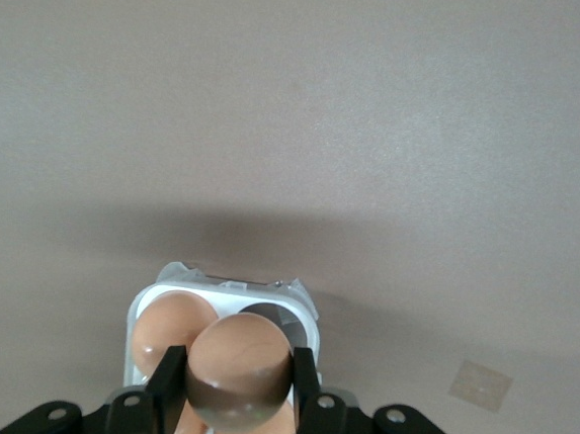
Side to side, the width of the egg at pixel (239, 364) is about 0.038 m.
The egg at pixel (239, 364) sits 0.137 m from the camera.
